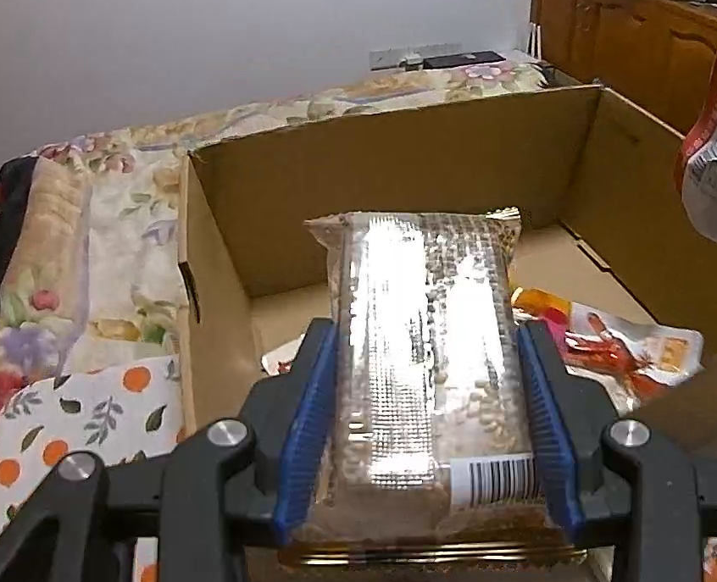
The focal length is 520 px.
Comparing point (45, 401) and point (95, 128), the smaller distance from the camera belongs to point (45, 401).
The depth of point (394, 262) is 0.125m.
From the viewpoint of this photo, point (574, 443) is 0.078m away.
